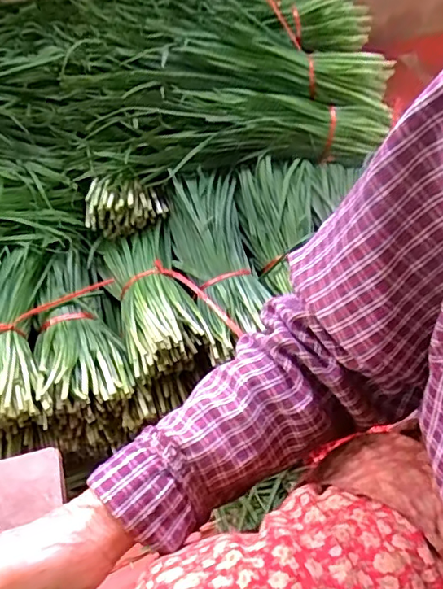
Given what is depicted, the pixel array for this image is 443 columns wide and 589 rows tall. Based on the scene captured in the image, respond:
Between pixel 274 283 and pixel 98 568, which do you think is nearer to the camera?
pixel 98 568

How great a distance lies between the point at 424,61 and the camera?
156.6 centimetres

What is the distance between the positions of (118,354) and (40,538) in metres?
0.392

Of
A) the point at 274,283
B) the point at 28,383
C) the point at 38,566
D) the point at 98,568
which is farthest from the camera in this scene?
the point at 274,283

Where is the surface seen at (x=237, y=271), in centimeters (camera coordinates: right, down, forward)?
(2.1, -3.1, 70.2)

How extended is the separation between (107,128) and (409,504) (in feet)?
2.081

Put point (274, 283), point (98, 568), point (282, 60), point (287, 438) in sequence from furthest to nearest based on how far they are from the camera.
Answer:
point (282, 60), point (274, 283), point (287, 438), point (98, 568)

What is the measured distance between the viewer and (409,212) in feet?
0.876

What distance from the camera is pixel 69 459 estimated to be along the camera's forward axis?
69.6 cm

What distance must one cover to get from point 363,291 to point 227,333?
1.183ft

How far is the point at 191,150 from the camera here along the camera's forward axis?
0.752m

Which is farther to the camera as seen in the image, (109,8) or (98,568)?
(109,8)

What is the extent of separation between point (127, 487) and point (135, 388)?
347mm

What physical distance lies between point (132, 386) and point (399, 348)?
1.356 ft

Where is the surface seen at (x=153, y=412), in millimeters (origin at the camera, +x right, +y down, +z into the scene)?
(-87, 152, 667)

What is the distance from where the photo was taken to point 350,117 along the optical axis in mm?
859

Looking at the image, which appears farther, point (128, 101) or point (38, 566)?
point (128, 101)

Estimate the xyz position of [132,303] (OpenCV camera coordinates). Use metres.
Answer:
(-0.117, 0.011, 0.691)

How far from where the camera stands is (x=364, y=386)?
0.387 m

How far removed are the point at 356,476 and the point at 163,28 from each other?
2.575ft

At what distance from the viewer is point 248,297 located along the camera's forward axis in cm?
68.2

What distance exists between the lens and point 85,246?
75.3 centimetres

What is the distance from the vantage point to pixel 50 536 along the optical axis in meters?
0.291
